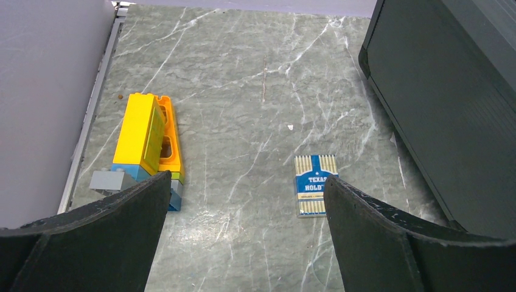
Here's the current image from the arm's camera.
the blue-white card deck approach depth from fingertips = 10.8 centimetres
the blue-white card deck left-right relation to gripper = right
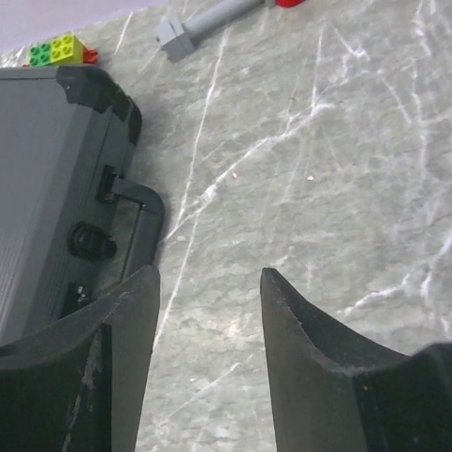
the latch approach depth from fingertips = 15.8 centimetres
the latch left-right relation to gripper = left
